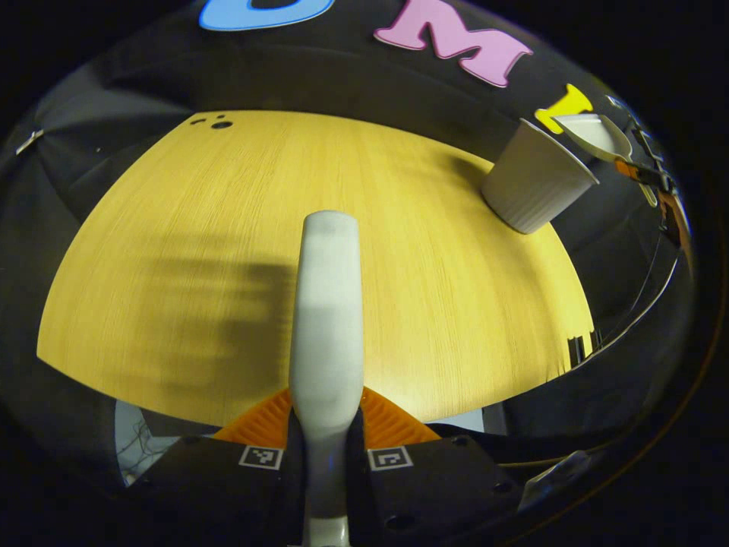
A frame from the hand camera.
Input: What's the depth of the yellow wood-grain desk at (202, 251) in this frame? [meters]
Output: That's 0.254 m.
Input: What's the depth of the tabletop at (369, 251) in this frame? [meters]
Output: That's 0.327 m.
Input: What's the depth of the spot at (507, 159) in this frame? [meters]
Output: That's 0.408 m.
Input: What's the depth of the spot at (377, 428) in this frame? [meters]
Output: That's 0.090 m.
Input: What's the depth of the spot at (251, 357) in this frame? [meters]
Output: That's 0.212 m.
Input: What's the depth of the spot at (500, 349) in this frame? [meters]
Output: That's 0.305 m.
